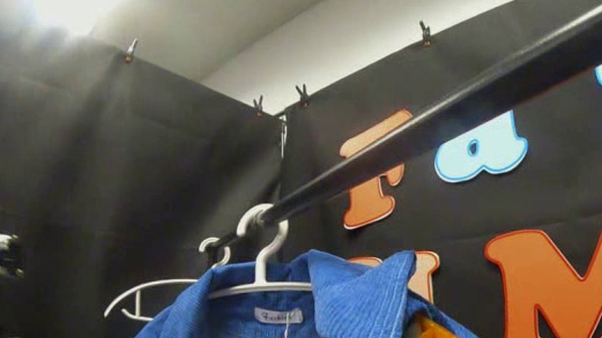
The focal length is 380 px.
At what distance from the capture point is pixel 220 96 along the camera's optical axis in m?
1.38

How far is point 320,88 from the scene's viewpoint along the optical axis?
4.666 feet

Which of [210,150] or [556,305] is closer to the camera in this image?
[556,305]

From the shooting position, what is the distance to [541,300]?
545 millimetres

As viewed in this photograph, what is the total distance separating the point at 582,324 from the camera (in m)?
0.46

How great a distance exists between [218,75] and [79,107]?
2194 mm

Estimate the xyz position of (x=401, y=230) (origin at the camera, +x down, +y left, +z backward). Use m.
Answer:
(0.175, -0.245, -0.882)

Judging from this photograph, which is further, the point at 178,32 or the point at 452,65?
the point at 178,32

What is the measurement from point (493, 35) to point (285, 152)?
2.799ft

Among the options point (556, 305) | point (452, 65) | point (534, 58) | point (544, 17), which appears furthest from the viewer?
point (452, 65)

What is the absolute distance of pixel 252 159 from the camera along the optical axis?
4.383 ft

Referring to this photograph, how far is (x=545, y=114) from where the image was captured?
25.18 inches

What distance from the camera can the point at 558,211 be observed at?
0.57 meters

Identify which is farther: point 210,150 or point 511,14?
point 210,150

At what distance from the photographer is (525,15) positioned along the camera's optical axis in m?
0.74

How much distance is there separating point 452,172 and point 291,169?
2.084 ft

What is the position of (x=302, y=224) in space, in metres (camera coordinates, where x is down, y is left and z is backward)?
(0.208, 0.000, -1.219)

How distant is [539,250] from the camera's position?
58.1cm

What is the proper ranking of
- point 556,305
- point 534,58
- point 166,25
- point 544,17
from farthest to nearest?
point 166,25 > point 544,17 > point 556,305 > point 534,58

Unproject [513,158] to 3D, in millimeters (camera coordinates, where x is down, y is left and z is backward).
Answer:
(-22, -441, -681)

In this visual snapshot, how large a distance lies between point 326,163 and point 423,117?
1.02 meters

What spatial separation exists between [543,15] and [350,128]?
2.247 feet

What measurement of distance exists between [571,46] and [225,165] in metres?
1.23
